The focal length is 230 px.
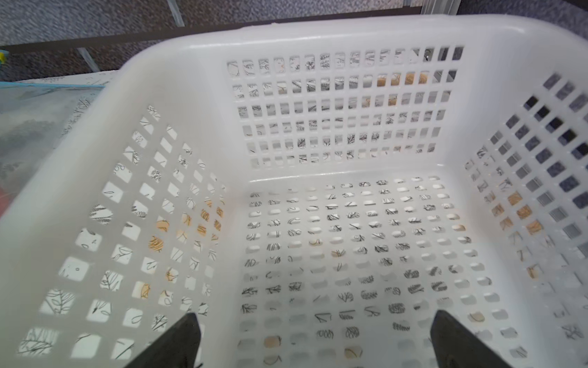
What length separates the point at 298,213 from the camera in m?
0.198

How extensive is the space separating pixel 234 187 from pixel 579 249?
9.74 inches

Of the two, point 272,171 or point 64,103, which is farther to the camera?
point 64,103

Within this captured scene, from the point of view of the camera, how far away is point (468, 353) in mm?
70

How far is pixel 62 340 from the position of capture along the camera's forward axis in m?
0.097

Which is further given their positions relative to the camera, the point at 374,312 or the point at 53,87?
the point at 53,87

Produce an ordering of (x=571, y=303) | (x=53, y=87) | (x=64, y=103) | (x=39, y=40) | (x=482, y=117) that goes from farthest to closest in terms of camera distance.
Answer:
(x=39, y=40) > (x=53, y=87) > (x=64, y=103) > (x=482, y=117) > (x=571, y=303)

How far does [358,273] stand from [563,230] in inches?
5.15

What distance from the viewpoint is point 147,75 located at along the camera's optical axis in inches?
6.11

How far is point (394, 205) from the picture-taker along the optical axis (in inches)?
7.55

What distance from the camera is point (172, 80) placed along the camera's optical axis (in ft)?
0.552

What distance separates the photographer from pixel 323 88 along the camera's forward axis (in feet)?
0.621

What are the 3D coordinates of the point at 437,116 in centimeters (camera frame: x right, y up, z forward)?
(13.1, 5.7, 20.4)

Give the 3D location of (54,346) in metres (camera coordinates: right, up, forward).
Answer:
(-0.090, -0.057, 0.094)

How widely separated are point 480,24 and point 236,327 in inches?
10.36

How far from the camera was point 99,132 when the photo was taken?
0.124m

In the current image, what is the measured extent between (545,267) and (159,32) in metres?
0.529

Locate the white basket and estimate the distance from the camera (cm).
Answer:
(337, 30), 16.9 cm
